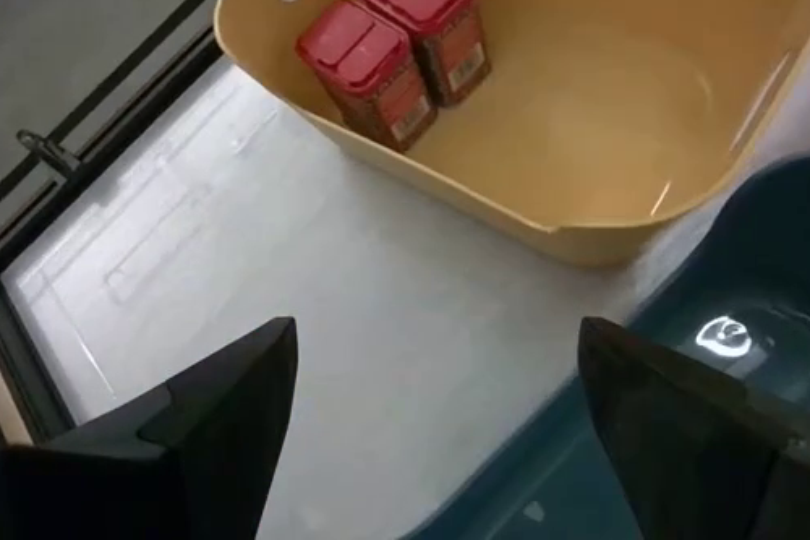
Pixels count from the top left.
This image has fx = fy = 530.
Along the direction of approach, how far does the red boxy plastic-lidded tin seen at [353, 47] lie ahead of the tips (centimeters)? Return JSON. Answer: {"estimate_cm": 23.7}
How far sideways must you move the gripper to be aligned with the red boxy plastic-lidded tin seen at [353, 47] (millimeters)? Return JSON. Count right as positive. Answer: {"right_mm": -36}
